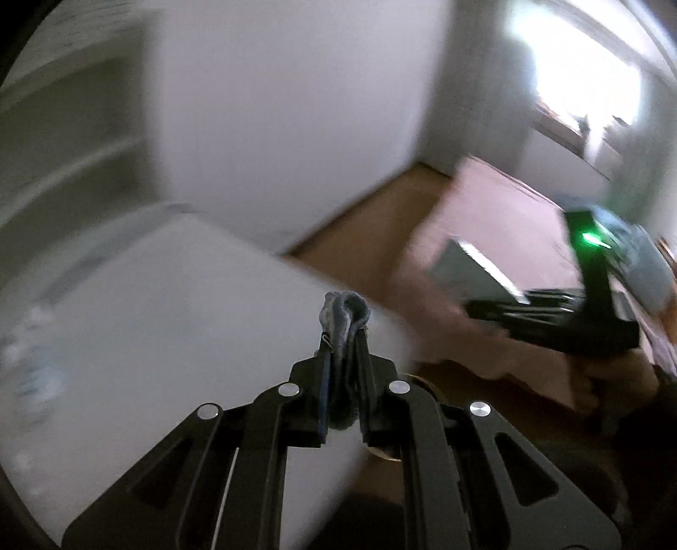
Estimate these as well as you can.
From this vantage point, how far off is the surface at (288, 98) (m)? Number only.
0.689
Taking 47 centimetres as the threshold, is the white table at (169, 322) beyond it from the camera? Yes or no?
No
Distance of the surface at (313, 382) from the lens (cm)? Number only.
8.1
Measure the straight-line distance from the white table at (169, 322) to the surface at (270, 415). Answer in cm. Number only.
20.8
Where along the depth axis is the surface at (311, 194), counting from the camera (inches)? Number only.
43.5
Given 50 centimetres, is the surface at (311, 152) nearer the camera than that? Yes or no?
No
